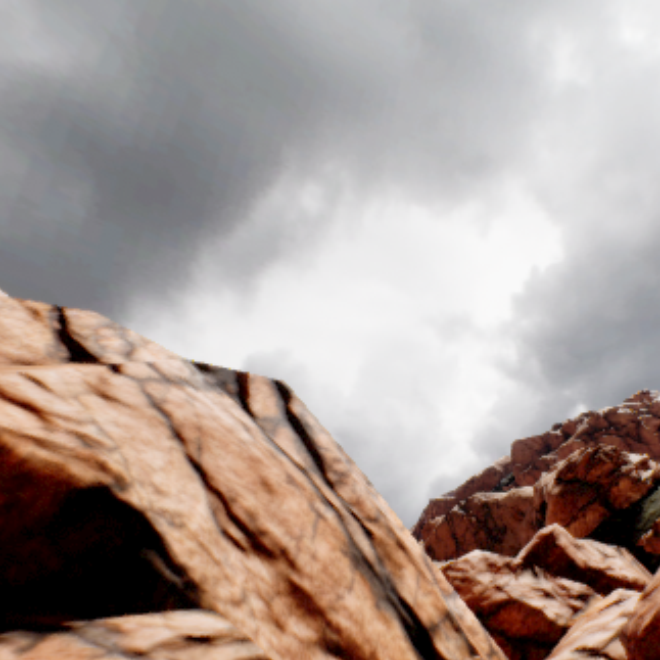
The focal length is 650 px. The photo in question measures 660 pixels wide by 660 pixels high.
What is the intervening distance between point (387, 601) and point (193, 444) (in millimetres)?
5498

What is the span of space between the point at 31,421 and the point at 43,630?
9.47 feet

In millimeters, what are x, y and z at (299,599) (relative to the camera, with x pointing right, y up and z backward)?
(-507, -4888, -11546)

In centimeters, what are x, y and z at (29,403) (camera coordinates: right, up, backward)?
(-402, -111, -984)

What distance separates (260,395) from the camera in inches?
661

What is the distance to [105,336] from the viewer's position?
1519 cm

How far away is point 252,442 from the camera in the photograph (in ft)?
47.2

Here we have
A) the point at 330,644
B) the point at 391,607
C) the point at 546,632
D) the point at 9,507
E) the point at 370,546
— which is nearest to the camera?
the point at 9,507

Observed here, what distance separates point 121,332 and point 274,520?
5884 millimetres

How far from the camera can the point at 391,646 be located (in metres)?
12.7

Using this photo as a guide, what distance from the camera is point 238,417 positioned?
1507 cm

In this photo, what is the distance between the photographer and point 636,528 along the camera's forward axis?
5539cm

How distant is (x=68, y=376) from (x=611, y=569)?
28658 mm

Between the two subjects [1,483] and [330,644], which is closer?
[1,483]

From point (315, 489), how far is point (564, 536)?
22485 millimetres

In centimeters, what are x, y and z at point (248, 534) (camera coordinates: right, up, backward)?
(-139, -371, -1176)

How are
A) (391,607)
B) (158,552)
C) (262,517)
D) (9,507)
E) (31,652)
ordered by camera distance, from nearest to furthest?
1. (31,652)
2. (9,507)
3. (158,552)
4. (262,517)
5. (391,607)

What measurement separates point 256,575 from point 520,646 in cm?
1893

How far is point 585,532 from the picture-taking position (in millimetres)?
63146

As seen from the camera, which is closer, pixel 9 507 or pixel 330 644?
pixel 9 507

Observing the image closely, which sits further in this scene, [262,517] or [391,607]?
[391,607]

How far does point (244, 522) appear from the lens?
1191 centimetres

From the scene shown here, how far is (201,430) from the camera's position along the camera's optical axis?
1288cm
